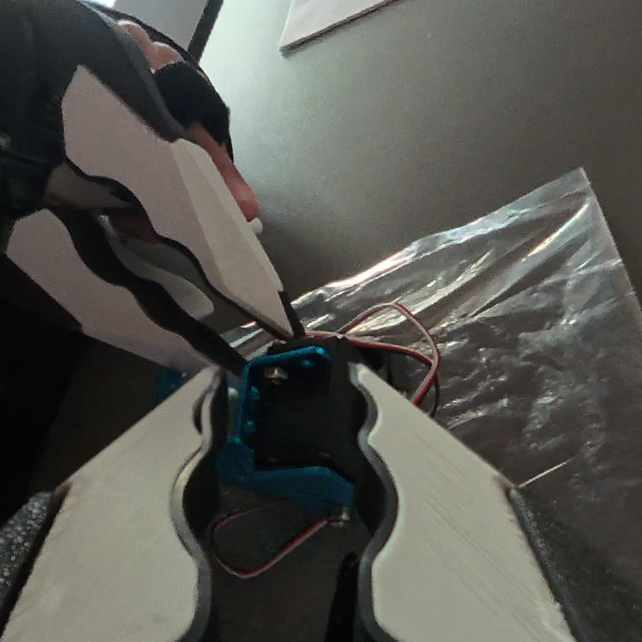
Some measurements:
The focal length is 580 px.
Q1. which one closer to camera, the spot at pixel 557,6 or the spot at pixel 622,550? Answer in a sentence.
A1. Measured from the camera, the closer of the spot at pixel 557,6 and the spot at pixel 622,550 is the spot at pixel 622,550.

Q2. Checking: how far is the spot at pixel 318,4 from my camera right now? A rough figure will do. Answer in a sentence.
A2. From the viewpoint of this photo, the spot at pixel 318,4 is 36 centimeters away.

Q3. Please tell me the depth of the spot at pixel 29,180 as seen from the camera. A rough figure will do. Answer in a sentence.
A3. The spot at pixel 29,180 is at a depth of 20 centimeters.

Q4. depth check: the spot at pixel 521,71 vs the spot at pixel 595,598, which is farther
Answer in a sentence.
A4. Out of the spot at pixel 521,71 and the spot at pixel 595,598, the one further from the camera is the spot at pixel 521,71.

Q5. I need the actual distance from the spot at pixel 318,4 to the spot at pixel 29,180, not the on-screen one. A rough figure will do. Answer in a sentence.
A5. The spot at pixel 318,4 and the spot at pixel 29,180 are 22 centimeters apart.

